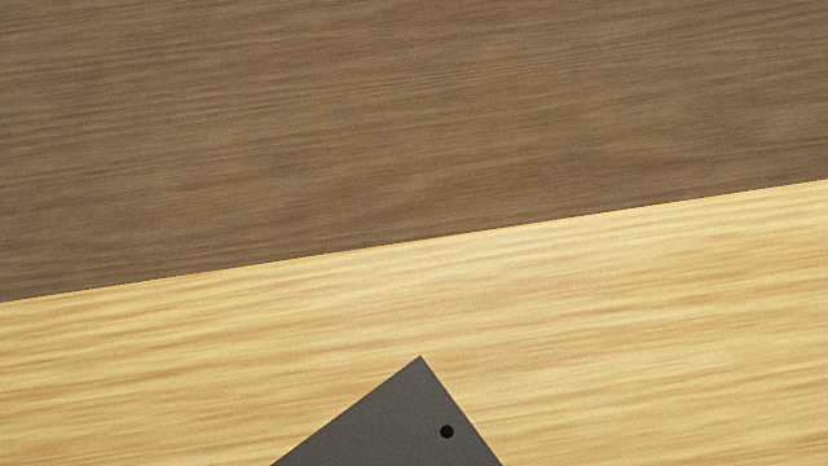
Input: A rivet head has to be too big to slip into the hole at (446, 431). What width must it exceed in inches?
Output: 0.2 inches
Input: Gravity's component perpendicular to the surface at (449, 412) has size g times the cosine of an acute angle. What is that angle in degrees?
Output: 0°
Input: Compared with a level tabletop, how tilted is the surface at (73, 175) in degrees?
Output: 0°
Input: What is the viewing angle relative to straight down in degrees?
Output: 16°
